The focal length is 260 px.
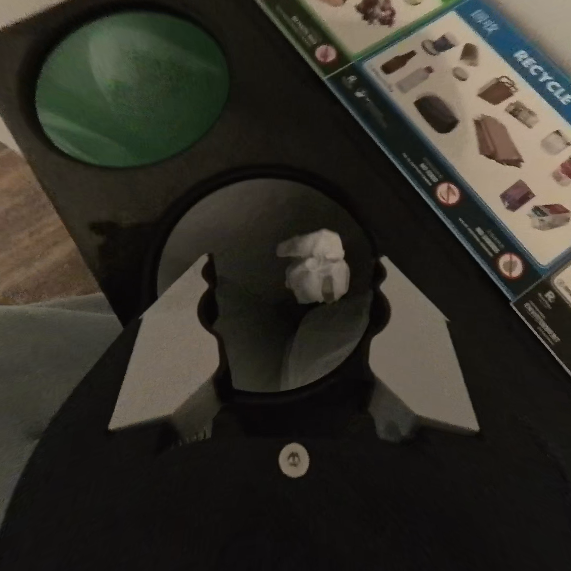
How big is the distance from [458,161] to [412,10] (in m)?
0.190

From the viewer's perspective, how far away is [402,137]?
0.844 ft

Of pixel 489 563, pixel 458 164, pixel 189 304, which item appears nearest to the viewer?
pixel 489 563

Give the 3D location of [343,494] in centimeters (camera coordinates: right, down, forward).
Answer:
(1.0, 3.6, 4.6)

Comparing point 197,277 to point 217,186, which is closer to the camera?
point 197,277

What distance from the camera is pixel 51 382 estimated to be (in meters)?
0.210

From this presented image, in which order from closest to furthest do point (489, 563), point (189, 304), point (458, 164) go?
point (489, 563) → point (189, 304) → point (458, 164)

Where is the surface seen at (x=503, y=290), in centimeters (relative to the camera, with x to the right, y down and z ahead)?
(19.8, 0.3, 23.2)

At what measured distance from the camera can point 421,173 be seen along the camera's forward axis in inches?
9.88

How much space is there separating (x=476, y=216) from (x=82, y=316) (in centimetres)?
38.6

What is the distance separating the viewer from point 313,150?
0.263 m

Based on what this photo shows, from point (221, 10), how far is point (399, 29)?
20.1 centimetres

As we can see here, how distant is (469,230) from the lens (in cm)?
24.1

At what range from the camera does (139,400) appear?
0.216 feet

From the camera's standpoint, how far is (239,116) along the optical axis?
0.270 m

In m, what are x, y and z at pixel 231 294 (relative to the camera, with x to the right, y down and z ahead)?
(-0.048, 0.007, 0.243)

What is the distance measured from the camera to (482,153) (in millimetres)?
252

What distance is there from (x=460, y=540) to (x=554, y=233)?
12.33 inches

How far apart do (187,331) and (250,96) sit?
287 millimetres

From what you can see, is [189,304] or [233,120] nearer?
[189,304]

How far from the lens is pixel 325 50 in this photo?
0.273m

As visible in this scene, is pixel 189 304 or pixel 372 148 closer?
pixel 189 304

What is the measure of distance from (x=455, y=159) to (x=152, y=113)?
0.315 m
